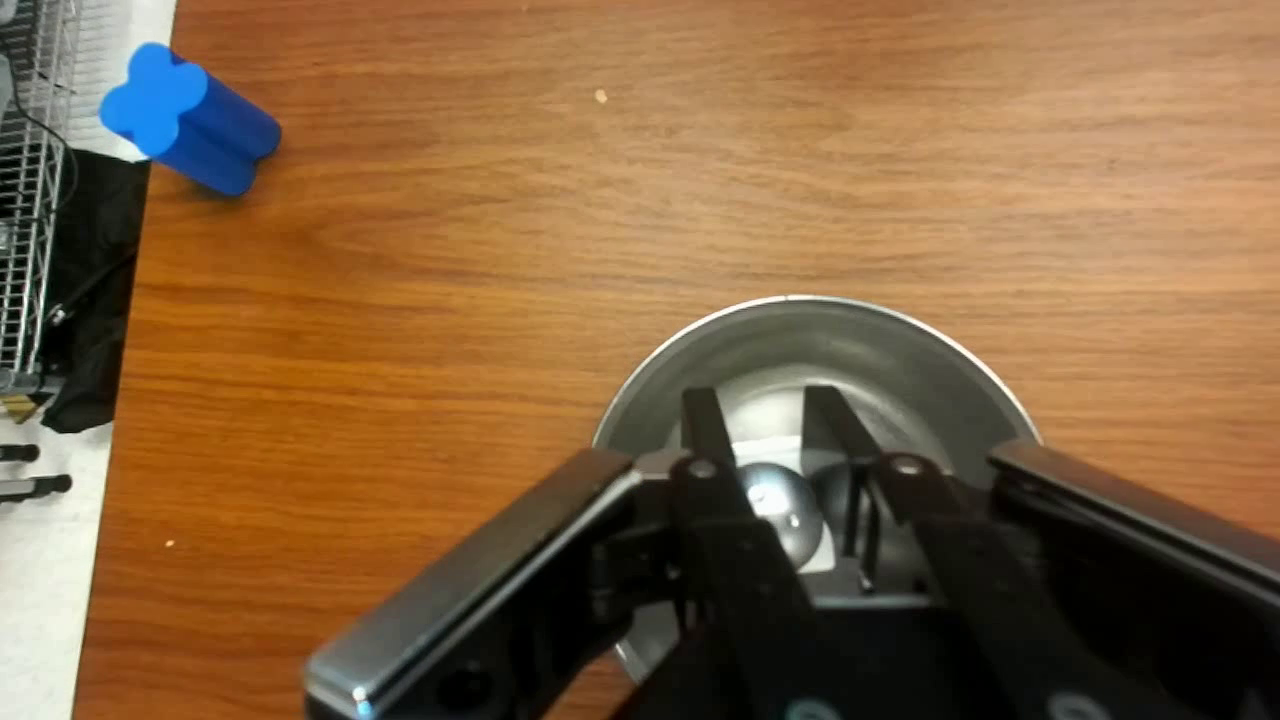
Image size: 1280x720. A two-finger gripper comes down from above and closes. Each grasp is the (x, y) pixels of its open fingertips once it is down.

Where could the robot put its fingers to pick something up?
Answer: [[178, 195], [256, 72]]

